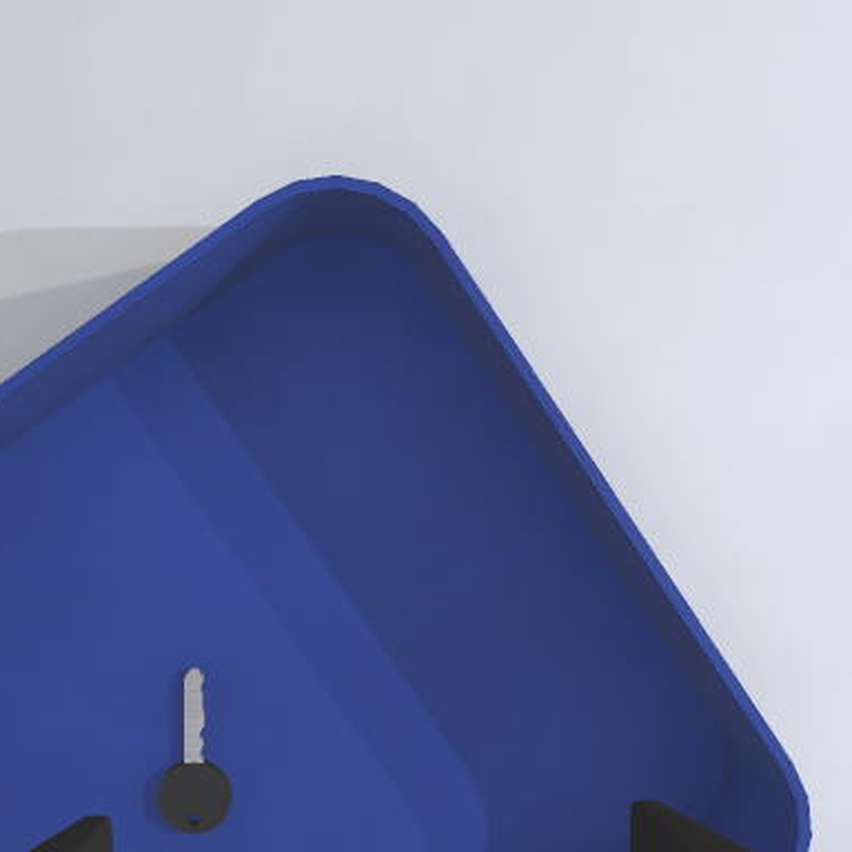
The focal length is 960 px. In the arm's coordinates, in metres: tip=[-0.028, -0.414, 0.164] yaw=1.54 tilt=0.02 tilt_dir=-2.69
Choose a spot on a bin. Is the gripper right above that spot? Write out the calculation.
Bin: at (331, 629)
Going straight down, the gripper lands at: (367, 624)
Offset right in the image ≈ -0.011 m
Offset up in the image ≈ -0.001 m
Image right, in the arm's axes = (cos(yaw), sin(yaw)) = (cos(1.54), sin(1.54)) = (0.031, 1.000)
Image up, in the arm's axes = (-sin(yaw), cos(yaw)) = (-1.000, 0.031)
Move = offset right * image right + offset up * image up = -0.011 * (0.031, 1.000) + (-0.001) * (-1.000, 0.031) = (0.001, -0.011) m
Goal = tip + move = (-0.028, -0.414) + (0.001, -0.011) = (-0.027, -0.425) m
Length of the move = sqrt(0.001^2 + (-0.011)^2) = 0.011 m
Lined up (within 0.02 m)? 0.011 < 0.02, so yes
